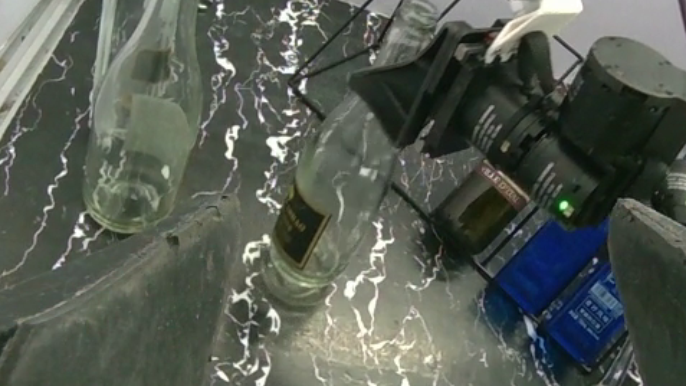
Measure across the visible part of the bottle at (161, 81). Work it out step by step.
Actual size ≈ 7.1 cm
Edge pixels: (107, 69), (201, 91)
Size in pixels = √((201 − 107)² + (91 − 69)²) = 97 px
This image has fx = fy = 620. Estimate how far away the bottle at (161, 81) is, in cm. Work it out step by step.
Depth = focal length × actual size ÷ size in pixels = 620 × 7.1 ÷ 97 = 45.4 cm
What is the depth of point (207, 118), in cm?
70.8
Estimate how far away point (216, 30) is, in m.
0.812
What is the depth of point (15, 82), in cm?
62.4
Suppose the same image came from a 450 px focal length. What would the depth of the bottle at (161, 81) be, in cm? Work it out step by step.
Depth = focal length × actual size ÷ size in pixels = 450 × 7.1 ÷ 97 = 32.9 cm
